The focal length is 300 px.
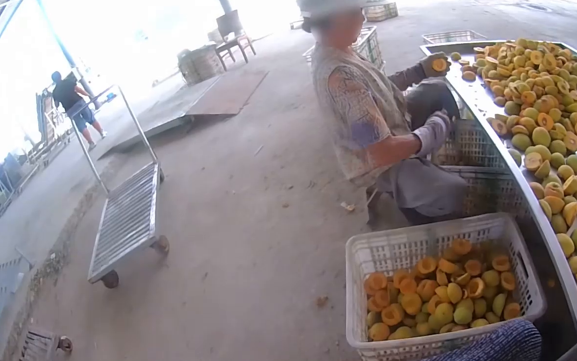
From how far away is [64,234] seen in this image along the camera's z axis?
7.768 ft

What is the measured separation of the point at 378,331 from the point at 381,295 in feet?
0.40

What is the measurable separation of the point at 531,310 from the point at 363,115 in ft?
2.30

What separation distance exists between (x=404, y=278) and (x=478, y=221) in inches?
11.33

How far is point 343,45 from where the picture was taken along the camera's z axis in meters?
0.80

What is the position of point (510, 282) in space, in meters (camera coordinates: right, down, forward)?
(0.633, 0.273, 0.651)

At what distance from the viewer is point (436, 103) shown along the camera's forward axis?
1090mm

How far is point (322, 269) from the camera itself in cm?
114.1

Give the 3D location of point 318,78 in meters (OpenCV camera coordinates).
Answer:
(0.084, -0.301, 0.849)

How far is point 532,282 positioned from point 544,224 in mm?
195

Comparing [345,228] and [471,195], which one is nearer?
[471,195]

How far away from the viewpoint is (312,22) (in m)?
0.68

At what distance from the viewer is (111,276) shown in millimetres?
1497

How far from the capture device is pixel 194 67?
161.16 inches

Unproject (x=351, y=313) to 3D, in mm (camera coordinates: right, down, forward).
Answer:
(155, 328, 686)

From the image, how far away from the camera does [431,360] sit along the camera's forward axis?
1.343 ft

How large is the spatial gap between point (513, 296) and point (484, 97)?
0.77 m

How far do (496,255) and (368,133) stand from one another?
56.8 centimetres

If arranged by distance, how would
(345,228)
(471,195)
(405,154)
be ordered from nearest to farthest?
(405,154), (471,195), (345,228)

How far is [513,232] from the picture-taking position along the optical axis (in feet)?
2.21

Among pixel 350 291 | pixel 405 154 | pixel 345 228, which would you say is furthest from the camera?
pixel 345 228

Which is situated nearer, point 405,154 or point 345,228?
point 405,154
